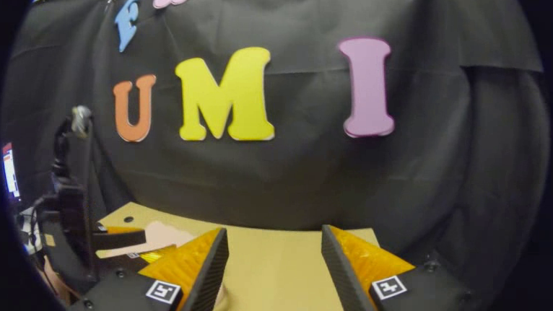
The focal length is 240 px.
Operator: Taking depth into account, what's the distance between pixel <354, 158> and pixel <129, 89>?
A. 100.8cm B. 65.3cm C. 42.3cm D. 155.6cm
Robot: A
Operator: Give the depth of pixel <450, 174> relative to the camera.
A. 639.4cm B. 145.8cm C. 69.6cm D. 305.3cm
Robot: C
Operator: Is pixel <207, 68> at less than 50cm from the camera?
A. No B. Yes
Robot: A
